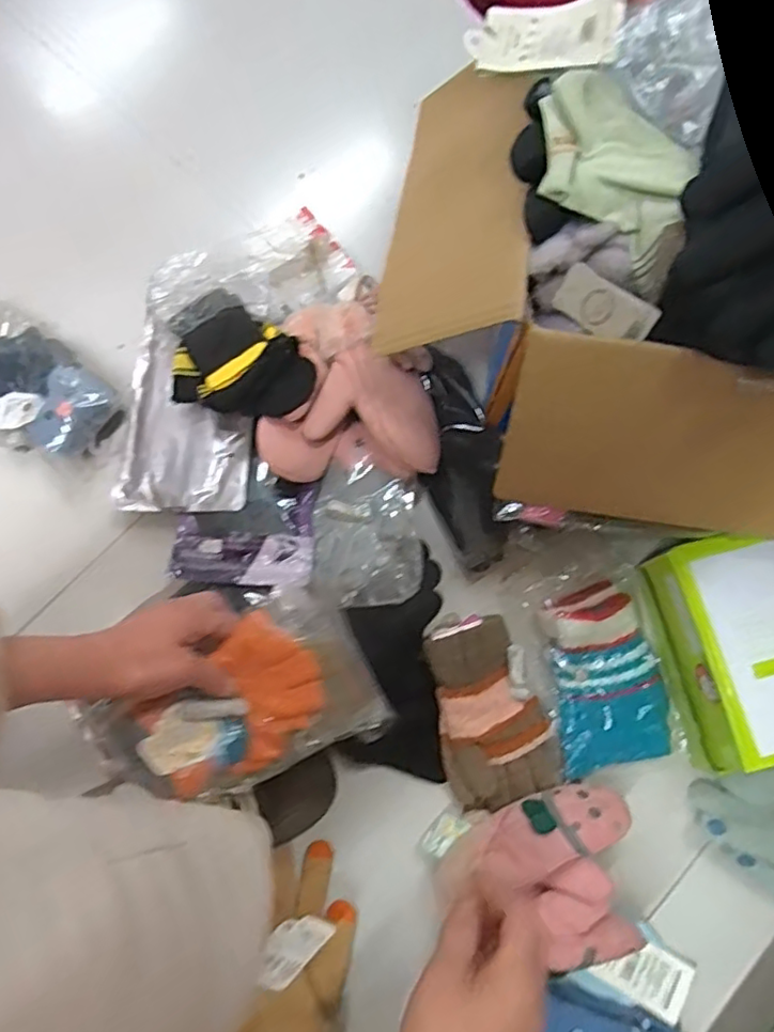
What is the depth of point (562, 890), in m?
0.504
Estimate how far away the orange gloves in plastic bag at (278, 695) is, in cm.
49.4
